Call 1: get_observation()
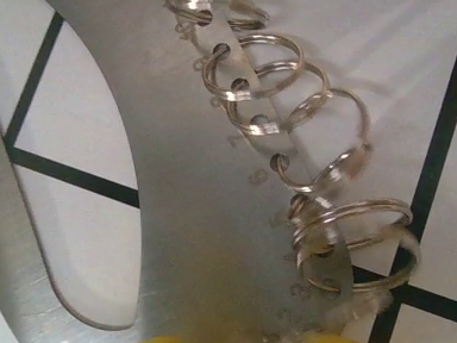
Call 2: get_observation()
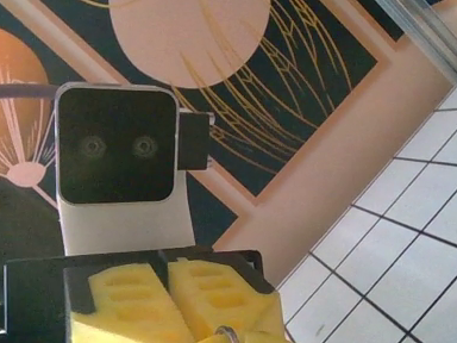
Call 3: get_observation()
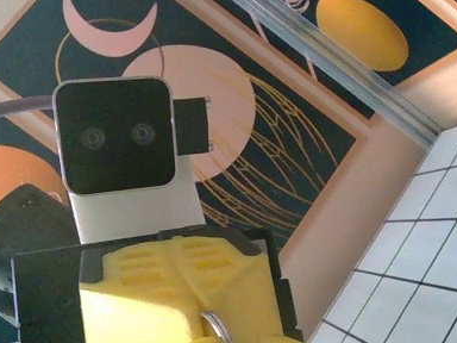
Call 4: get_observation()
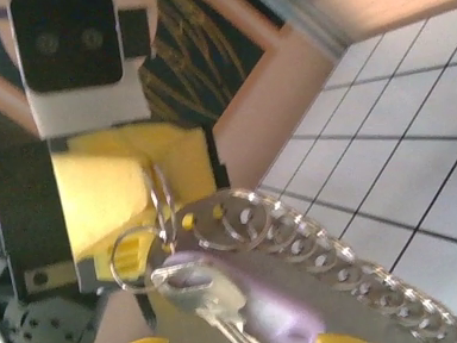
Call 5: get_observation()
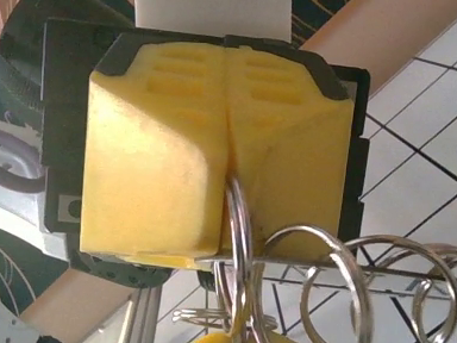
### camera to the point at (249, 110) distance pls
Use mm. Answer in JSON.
{"value_mm": 81}

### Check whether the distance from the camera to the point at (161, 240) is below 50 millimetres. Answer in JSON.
{"value": false}

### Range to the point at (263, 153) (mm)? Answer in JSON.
{"value_mm": 70}

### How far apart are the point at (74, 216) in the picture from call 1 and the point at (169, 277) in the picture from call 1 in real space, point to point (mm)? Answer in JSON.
{"value_mm": 29}

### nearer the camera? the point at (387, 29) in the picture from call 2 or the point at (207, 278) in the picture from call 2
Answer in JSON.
{"value": "point at (207, 278) in the picture from call 2"}

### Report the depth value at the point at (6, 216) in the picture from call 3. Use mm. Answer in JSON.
{"value_mm": 234}

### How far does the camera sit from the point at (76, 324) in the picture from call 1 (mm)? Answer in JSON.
{"value_mm": 107}

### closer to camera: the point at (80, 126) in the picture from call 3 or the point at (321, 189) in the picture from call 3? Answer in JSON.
{"value": "point at (80, 126) in the picture from call 3"}

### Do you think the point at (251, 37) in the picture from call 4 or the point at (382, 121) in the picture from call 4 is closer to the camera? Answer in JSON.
{"value": "point at (382, 121) in the picture from call 4"}

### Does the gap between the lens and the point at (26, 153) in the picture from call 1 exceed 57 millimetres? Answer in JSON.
{"value": true}

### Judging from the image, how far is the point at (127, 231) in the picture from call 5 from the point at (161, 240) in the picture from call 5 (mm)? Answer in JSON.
{"value_mm": 8}

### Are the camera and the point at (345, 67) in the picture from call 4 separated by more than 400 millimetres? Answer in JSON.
{"value": true}

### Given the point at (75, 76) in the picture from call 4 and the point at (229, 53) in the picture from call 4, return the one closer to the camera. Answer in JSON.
{"value": "point at (75, 76) in the picture from call 4"}

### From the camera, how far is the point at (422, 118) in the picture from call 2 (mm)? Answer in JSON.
{"value_mm": 808}

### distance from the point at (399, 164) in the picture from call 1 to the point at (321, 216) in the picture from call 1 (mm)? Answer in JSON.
{"value_mm": 20}

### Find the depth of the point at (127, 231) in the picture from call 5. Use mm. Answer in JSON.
{"value_mm": 79}

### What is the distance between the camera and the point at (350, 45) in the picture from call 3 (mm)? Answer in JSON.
{"value_mm": 847}

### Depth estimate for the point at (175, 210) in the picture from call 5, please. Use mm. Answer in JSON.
{"value_mm": 72}

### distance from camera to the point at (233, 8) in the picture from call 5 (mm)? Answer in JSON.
{"value_mm": 149}

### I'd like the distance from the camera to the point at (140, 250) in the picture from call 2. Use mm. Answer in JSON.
{"value_mm": 174}

